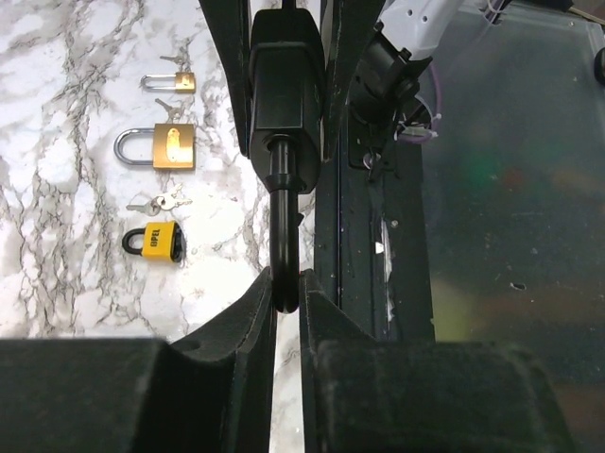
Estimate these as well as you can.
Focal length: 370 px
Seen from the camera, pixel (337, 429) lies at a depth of 1 inch.
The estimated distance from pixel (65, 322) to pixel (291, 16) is 17 inches.
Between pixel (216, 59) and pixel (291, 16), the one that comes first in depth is pixel (291, 16).
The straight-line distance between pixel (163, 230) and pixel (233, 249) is 3 inches.
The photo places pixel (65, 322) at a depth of 16 inches.
